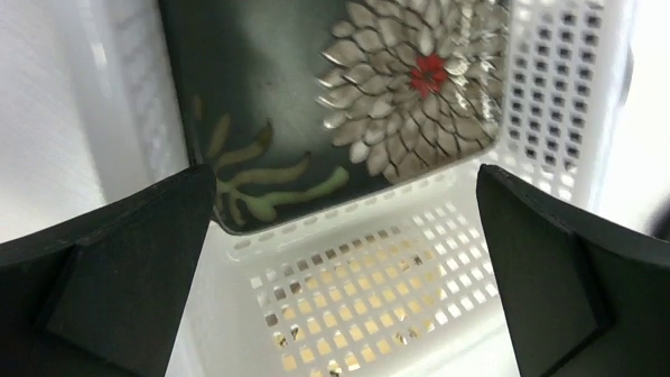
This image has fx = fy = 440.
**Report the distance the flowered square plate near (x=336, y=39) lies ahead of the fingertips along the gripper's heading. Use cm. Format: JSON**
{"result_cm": 9}

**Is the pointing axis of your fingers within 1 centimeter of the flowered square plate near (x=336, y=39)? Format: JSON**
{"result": false}

